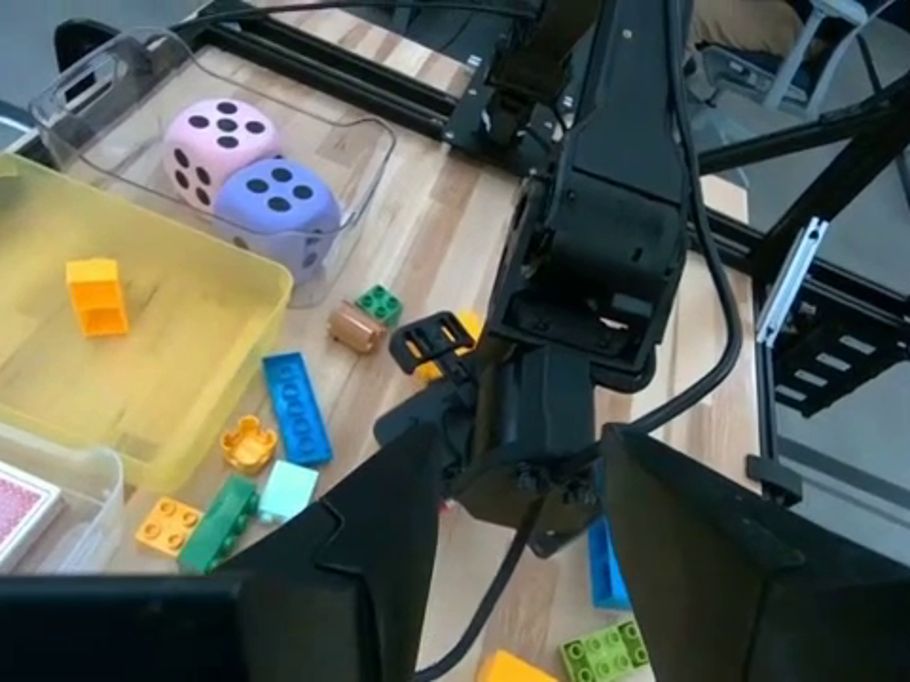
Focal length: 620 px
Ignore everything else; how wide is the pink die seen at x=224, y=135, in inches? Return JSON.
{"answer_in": 4.0}
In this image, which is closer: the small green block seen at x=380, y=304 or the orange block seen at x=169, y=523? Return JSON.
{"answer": "orange block"}
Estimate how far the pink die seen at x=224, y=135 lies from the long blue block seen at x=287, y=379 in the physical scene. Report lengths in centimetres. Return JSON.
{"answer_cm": 22.0}
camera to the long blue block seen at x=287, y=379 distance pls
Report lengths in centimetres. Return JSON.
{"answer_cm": 49.0}
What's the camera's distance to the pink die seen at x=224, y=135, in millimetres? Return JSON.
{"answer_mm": 524}
